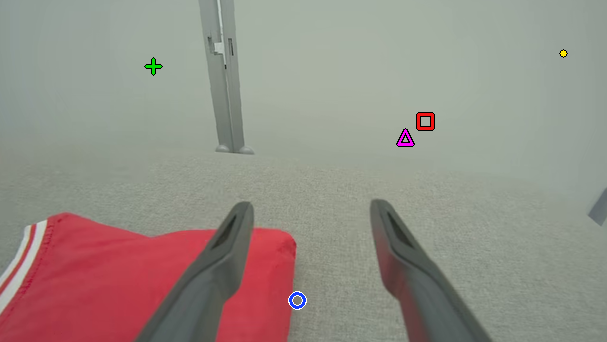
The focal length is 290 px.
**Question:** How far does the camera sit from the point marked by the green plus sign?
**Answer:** 72.2 cm

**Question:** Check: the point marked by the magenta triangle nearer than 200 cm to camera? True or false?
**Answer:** True

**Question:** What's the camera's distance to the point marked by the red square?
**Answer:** 69.9 cm

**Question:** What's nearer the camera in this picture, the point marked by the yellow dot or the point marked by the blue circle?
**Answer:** The point marked by the blue circle

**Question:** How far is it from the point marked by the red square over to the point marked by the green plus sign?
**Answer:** 67.0 cm

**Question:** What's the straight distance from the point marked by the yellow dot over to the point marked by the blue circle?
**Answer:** 73.6 cm

